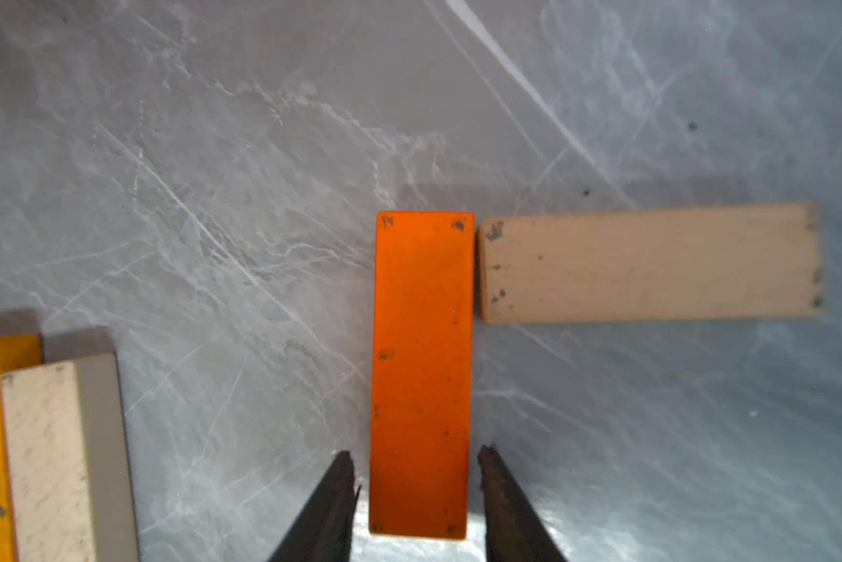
To center the gripper on the tan block at 649,262, go left or right?
Answer: right
What left-right and up-down translation of the end effector aligns it with the orange building block at 420,351, leaving depth alone in millimeters?
Answer: 0 mm to the left, then 28 mm up
The tan block at 649,262: how far above or below the gripper axis, as the wrist camera sees it in millimeters?
Answer: 52 mm up
